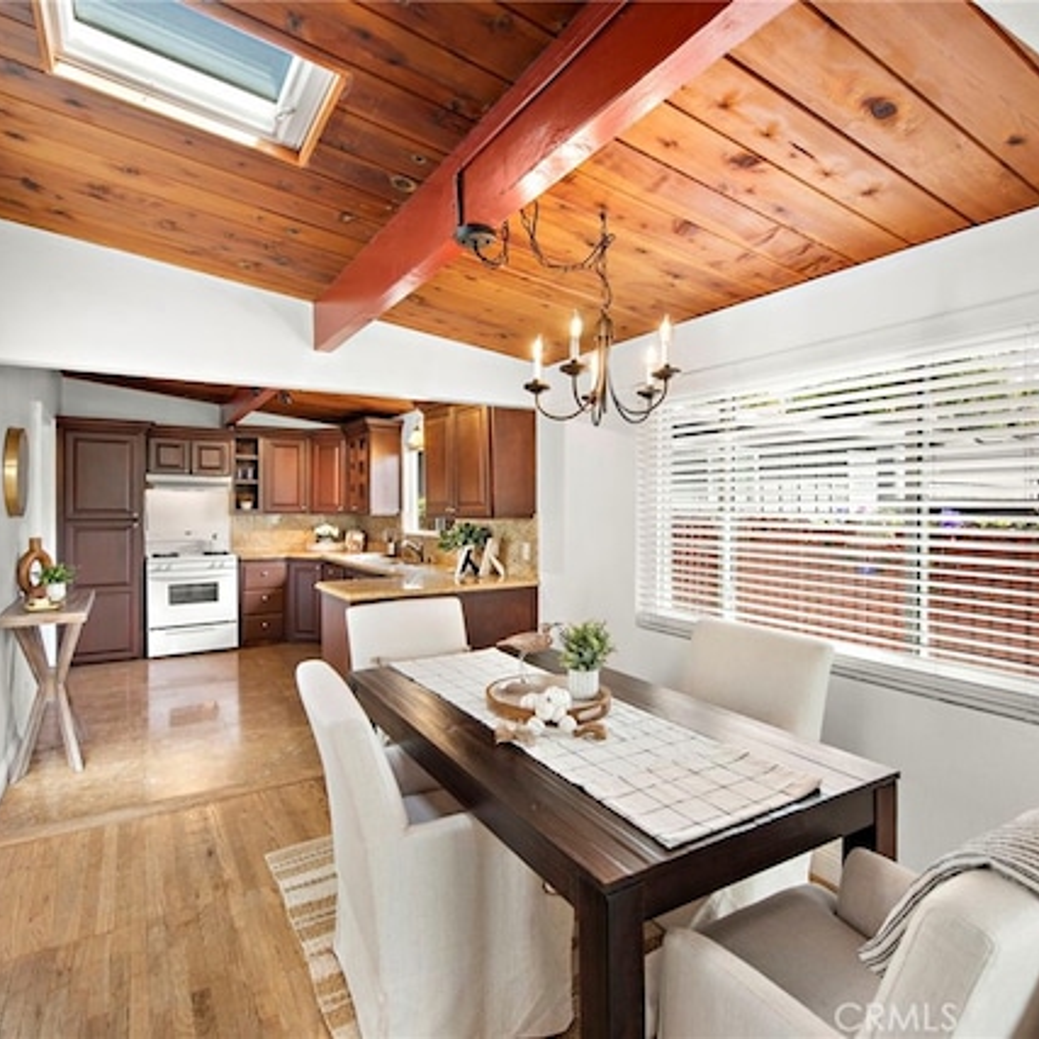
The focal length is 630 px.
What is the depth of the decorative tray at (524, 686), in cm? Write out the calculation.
Endpoints: (485, 695), (610, 700)
Actual size ≈ 36.8 cm
Size in the image = √((610 - 485)² + (700 - 695)²) = 125 px
Distance from the camera = focal length · actual size / size in the image = 630 · 36.8 / 125 = 185.5 cm
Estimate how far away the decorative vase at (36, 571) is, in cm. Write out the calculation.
Endpoints: (42, 539), (24, 599)
Actual size ≈ 31.8 cm
Size in the image = √((42 - 24)² + (599 - 539)²) = 63 px
Distance from the camera = focal length · actual size / size in the image = 630 · 31.8 / 63 = 318.0 cm
